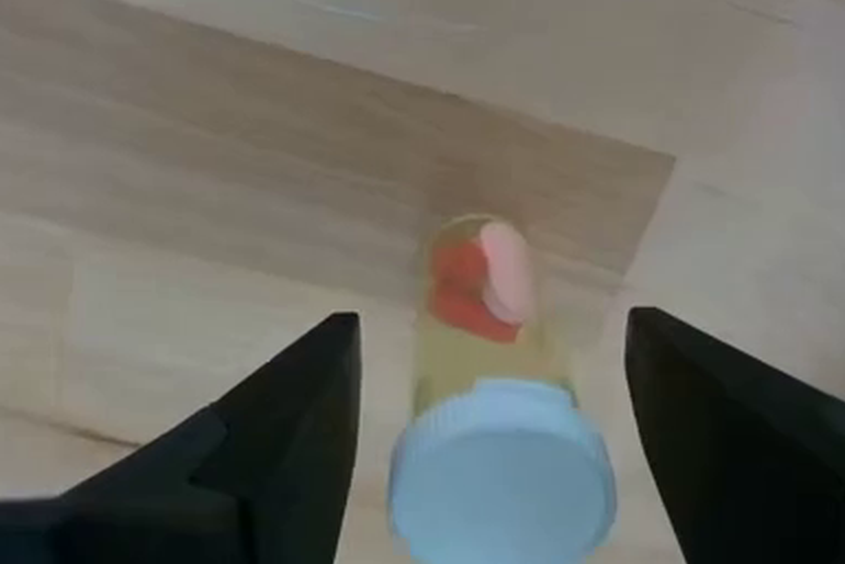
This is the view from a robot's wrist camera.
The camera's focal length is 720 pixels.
What's the straight-line gap from fingertip to the medicine bottle near (490, 411)?
A: 5.0 inches
B: 1.2 inches
C: 10.1 inches
D: 2.5 inches
B
